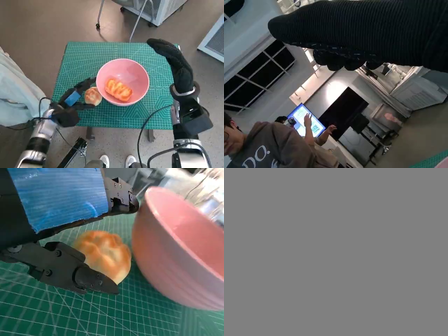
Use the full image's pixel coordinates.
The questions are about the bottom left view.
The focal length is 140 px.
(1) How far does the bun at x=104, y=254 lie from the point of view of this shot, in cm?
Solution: Around 14.2 cm
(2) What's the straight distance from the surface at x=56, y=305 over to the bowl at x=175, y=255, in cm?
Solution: Around 11.9 cm
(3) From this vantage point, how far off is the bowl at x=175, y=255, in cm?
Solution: Around 11.7 cm
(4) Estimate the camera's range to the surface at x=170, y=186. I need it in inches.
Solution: Around 49.6 in
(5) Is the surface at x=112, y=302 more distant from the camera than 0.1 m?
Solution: Yes
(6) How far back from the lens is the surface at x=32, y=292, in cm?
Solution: Around 12.9 cm
